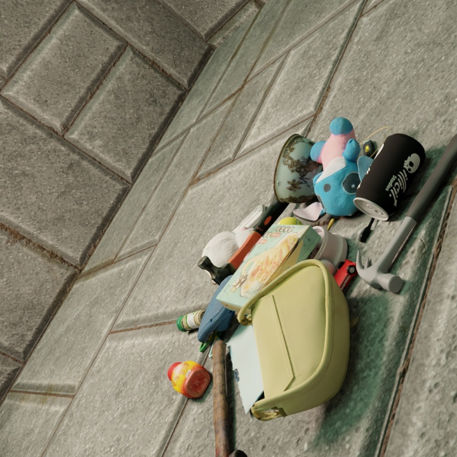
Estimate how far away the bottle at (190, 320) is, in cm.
142.2
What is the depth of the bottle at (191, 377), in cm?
126.2
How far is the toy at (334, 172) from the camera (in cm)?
118.0
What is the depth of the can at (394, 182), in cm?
105.4
